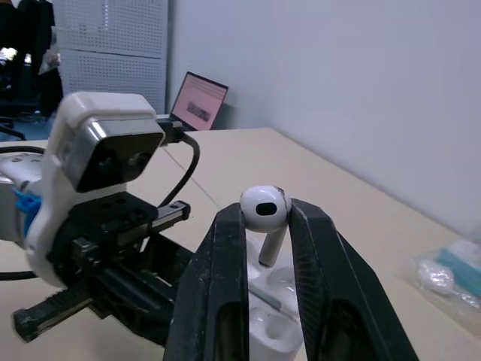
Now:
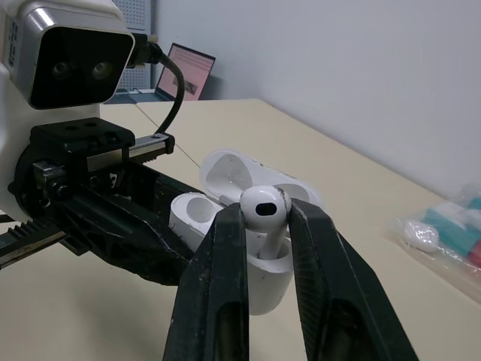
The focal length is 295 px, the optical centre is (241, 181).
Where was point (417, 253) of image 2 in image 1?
[432, 296]
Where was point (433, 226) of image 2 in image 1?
[448, 267]
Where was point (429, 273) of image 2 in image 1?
[445, 318]
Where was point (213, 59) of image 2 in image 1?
[226, 88]
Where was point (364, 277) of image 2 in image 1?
on the gripper
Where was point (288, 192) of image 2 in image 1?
hidden
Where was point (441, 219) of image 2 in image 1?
[456, 261]
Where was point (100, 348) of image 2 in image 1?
out of view
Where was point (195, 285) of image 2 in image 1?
on the gripper
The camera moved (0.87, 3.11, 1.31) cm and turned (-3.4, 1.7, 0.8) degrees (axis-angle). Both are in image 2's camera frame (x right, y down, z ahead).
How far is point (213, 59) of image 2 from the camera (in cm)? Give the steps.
Same point in image 1: (226, 88)
Lens distortion: small
With the camera's turn undone = (226, 88) rotated by (3.4, -1.7, -0.8) degrees = (215, 68)
Disparity in y = 68 - 59 = 9 px, too small to triangulate
Estimated depth: about 103.3 cm
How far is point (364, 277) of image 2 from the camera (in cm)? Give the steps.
Same point in image 1: it moves with the camera, so can't triangulate
Estimated depth: about 6.4 cm
